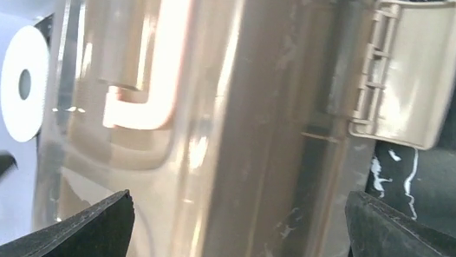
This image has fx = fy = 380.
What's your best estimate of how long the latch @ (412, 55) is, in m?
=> 0.091
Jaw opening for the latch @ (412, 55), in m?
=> 0.055
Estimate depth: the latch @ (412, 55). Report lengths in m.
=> 0.239
